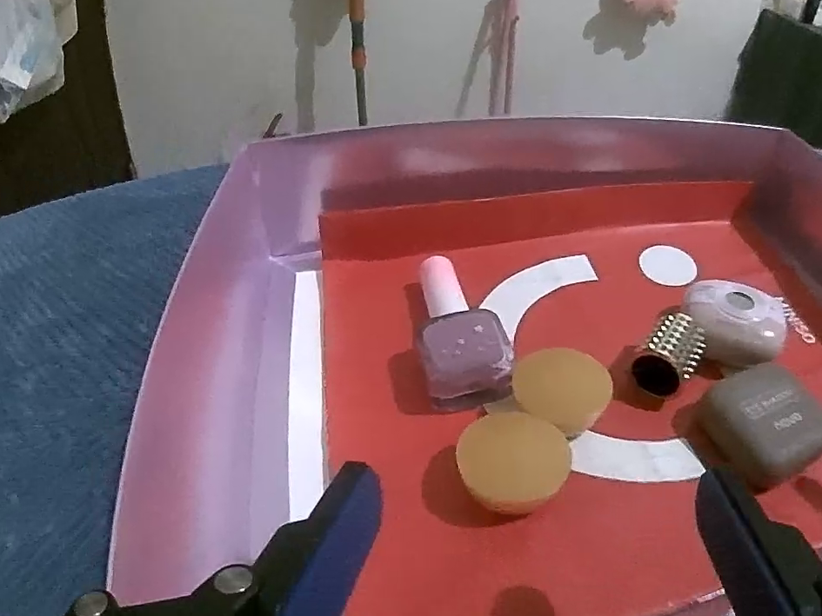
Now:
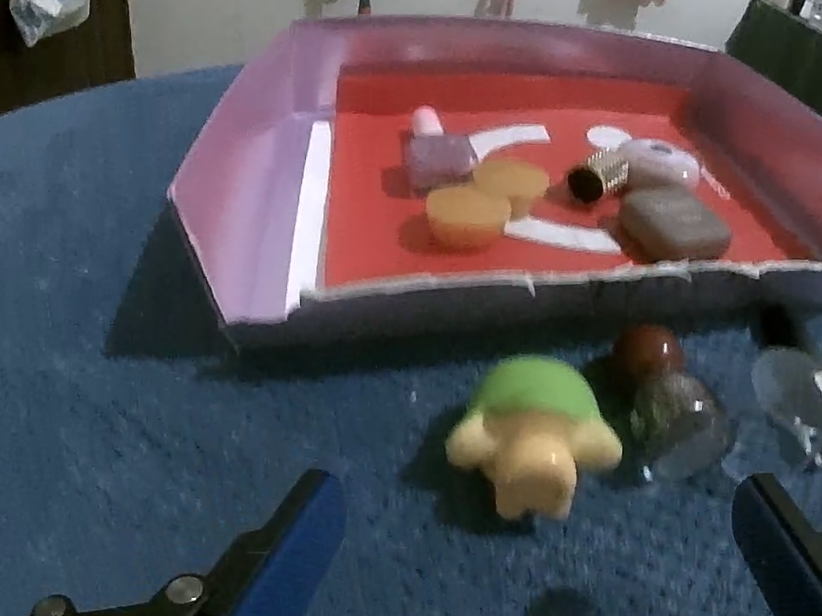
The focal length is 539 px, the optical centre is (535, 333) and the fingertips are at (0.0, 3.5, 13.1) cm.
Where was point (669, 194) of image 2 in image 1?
[758, 380]
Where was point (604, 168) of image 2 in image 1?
[674, 345]
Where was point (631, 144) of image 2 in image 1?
[701, 291]
